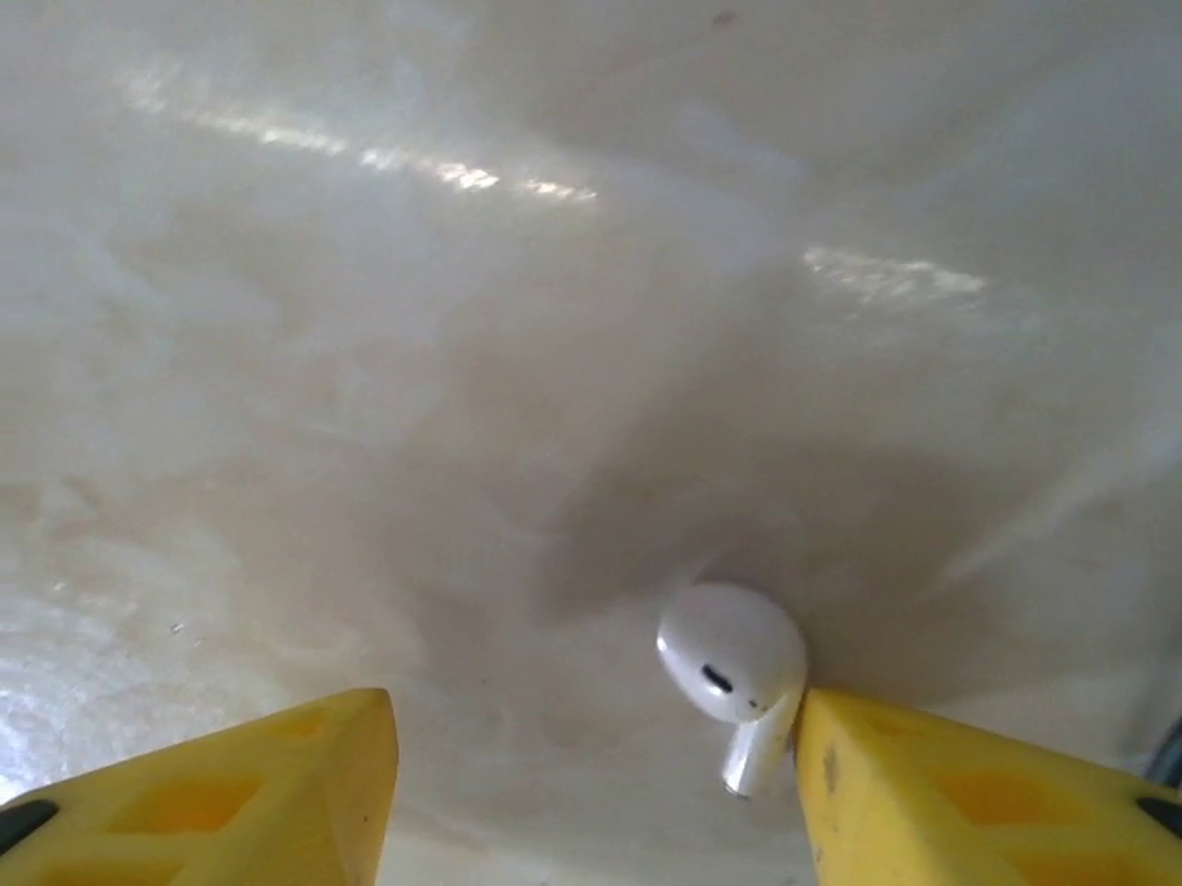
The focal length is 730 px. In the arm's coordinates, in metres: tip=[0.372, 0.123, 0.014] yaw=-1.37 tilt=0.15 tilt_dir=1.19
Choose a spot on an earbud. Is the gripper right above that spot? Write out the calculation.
Earbud: pixel (732, 663)
Going straight down, the gripper lands at: (600, 698)
Gap right in the picture ≈ 0.017 m
Gap up in the picture ≈ 0.010 m
Picture right, in the arm's axes = (cos(yaw), sin(yaw)) = (cos(-1.37), sin(-1.37)) = (0.199, -0.980)
Picture up, in the arm's axes = (-sin(yaw), cos(yaw)) = (0.980, 0.199)
Move = gap right · picture right + gap up · picture up = 0.017 · (0.199, -0.980) + 0.010 · (0.980, 0.199) = (0.013, -0.015) m
New position = tip + move = (0.372, 0.123) + (0.013, -0.015) = (0.385, 0.108) m
Distance to move = √(0.013² + (-0.015)²) = 0.01985 m
Lined up (within 0.02 m)? 0.01985 < 0.02, so yes
